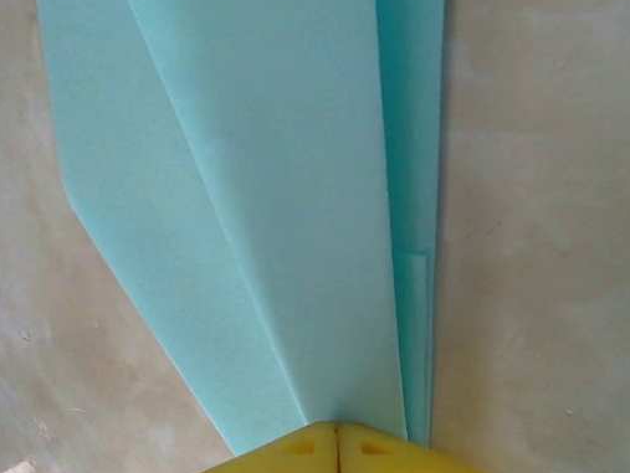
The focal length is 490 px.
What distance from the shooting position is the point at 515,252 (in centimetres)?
6.5

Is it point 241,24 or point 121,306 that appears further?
point 121,306

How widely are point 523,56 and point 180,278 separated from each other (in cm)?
7.9

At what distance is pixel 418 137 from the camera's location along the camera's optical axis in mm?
69

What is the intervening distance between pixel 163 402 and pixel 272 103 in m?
0.085

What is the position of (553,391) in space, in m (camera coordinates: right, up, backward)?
(0.033, -0.022, -0.066)

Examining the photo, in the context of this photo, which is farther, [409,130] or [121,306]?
[121,306]

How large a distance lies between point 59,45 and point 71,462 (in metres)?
0.137

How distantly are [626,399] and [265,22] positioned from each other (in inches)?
2.91

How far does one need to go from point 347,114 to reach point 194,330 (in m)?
0.062

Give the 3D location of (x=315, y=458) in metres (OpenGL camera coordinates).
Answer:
(0.000, -0.034, -0.073)

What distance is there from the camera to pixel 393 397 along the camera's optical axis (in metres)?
0.080

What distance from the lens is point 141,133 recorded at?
10.3 cm

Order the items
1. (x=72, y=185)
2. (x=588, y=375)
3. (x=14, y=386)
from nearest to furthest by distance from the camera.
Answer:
(x=588, y=375), (x=72, y=185), (x=14, y=386)

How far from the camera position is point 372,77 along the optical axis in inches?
2.74

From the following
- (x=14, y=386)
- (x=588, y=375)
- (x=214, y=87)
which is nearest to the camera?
(x=588, y=375)

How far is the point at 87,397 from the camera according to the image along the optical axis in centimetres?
15.0

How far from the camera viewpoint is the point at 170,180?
0.101m

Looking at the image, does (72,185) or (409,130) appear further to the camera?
(72,185)

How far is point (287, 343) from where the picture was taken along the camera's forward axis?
0.300 ft

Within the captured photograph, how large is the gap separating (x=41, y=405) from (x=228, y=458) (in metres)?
0.096

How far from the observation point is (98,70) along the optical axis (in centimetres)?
10.7

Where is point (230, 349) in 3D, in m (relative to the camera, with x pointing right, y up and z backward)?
(-0.018, -0.024, -0.103)
